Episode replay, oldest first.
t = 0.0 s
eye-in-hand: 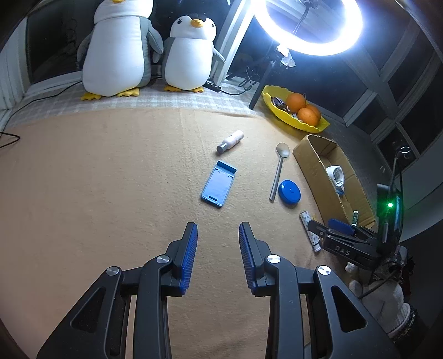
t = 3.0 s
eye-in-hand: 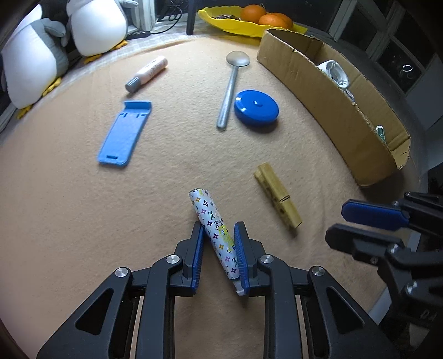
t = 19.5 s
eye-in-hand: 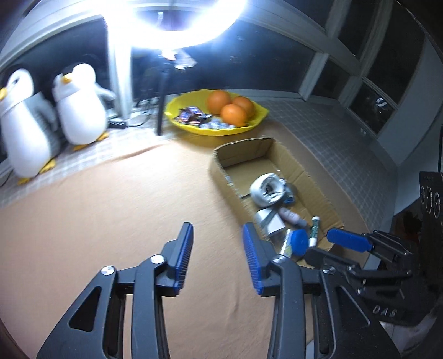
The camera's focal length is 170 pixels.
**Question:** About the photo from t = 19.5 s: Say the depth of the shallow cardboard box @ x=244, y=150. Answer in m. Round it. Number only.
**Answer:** 0.36

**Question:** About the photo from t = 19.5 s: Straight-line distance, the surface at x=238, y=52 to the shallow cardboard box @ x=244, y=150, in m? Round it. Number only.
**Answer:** 0.42

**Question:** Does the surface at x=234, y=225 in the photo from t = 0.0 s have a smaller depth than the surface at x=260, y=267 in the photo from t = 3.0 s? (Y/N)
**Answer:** N

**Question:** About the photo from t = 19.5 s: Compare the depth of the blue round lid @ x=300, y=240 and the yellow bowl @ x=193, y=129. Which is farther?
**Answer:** yellow bowl

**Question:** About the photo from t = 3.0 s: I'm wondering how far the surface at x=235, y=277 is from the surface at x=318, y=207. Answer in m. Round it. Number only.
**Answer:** 0.10

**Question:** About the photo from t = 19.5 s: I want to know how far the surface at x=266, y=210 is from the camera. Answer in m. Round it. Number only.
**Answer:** 0.29

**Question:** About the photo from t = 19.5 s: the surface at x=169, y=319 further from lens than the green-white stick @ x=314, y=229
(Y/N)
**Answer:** N

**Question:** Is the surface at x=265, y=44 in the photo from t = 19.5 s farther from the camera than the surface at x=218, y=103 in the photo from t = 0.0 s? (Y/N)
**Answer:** Y

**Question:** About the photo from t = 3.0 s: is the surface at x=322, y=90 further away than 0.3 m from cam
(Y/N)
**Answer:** N

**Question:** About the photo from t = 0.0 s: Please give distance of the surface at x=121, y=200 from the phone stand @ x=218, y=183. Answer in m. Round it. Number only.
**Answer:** 0.15

